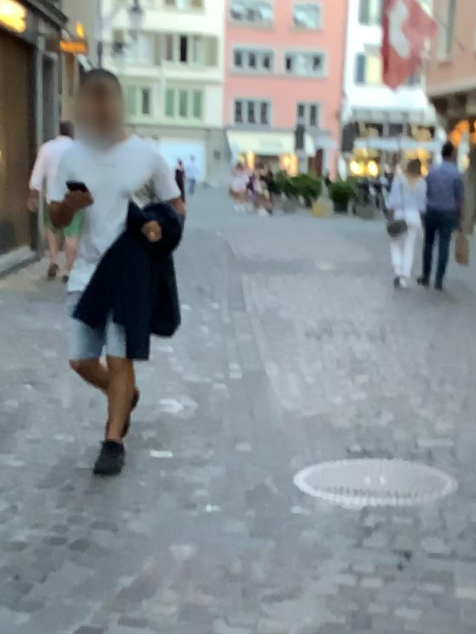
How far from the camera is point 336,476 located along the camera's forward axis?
4.78 metres

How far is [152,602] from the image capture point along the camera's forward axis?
3319 mm

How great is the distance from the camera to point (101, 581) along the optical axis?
3479mm

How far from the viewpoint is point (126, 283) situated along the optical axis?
459cm

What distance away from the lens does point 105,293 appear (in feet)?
15.2

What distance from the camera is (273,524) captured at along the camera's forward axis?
13.5ft

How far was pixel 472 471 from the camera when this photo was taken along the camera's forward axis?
493cm
